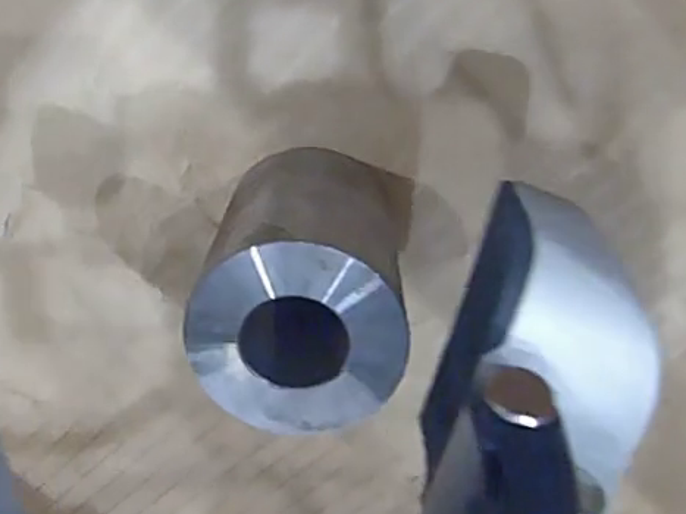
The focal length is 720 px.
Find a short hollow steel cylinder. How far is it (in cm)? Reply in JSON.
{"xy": [297, 322], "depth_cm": 12.5}
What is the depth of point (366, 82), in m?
0.151
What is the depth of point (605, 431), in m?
0.088
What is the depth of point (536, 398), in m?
0.085
